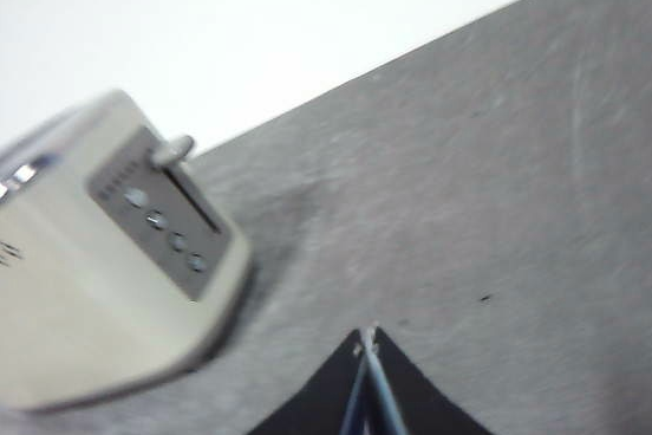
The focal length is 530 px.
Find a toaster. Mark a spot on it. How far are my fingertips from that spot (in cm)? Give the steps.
Where the fingertips would meet: pixel (371, 367), depth ≈ 12.3 cm
Toaster: pixel (115, 267), depth ≈ 34.5 cm
Ahead = object depth - fingertip depth = 34.5 - 12.3 = 22.2 cm
Right of the fingertips ≈ -16.4 cm
Down from the fingertips ≈ -1.1 cm
Distance = sqrt(ahead^2 + right^2 + down^2) = sqrt(22.2^2 + (-16.4)^2 + (-1.1)^2) = 27.6 cm
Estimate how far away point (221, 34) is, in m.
0.78
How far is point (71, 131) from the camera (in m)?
0.34
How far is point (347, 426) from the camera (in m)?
0.09
